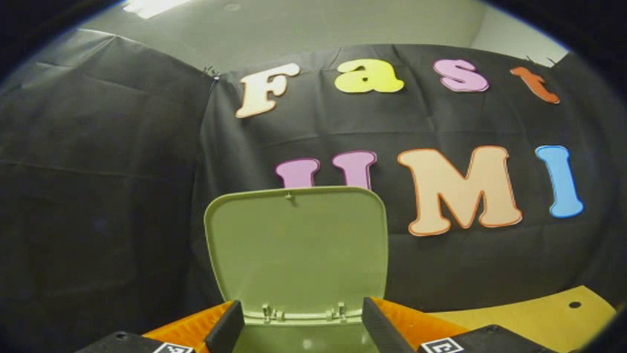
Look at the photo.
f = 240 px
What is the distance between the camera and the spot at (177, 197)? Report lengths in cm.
About 71.4 centimetres.

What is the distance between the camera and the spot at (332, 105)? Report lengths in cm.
About 77.1 centimetres.

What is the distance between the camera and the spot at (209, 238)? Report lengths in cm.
About 23.2 centimetres.

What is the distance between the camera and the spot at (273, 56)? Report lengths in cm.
About 110.0 centimetres.

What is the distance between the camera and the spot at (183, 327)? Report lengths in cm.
About 8.3 centimetres.

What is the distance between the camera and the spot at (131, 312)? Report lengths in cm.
About 40.1 centimetres.

